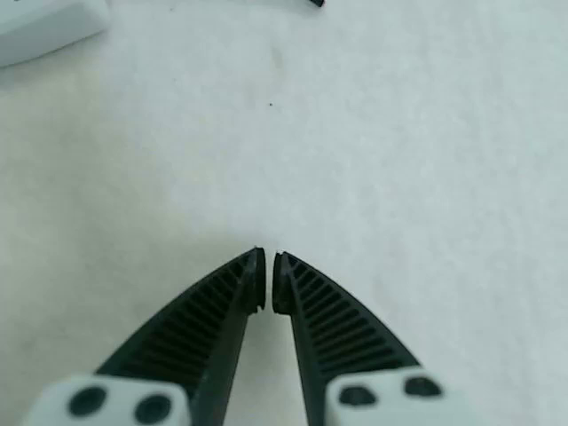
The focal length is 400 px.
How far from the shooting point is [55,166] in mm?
145

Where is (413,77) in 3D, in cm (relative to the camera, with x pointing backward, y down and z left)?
(-13.5, -4.3, -4.5)

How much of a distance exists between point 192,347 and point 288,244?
0.06 metres

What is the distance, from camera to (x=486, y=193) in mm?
131

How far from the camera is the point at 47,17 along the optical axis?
12.6 centimetres

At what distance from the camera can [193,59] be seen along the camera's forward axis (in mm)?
143

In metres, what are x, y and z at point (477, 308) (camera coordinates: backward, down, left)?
(-0.130, 0.032, -0.064)

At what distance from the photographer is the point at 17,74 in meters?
0.15

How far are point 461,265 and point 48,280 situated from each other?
140 millimetres

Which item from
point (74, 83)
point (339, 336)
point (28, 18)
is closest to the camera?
point (339, 336)

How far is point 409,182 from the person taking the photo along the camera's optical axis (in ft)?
0.44

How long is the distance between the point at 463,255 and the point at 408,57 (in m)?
0.07

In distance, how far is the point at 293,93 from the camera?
139 mm

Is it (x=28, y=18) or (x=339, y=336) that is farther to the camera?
(x=28, y=18)

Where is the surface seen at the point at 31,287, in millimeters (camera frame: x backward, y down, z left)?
(-143, 28, 87)

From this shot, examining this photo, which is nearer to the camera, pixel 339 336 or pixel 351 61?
pixel 339 336

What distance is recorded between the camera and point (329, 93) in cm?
13.7

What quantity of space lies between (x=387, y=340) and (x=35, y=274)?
122 mm

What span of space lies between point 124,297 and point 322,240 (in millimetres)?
71

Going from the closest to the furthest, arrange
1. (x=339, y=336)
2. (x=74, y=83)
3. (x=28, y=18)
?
1. (x=339, y=336)
2. (x=28, y=18)
3. (x=74, y=83)

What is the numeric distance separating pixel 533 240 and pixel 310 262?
0.07m

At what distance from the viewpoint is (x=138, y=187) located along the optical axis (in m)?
0.14
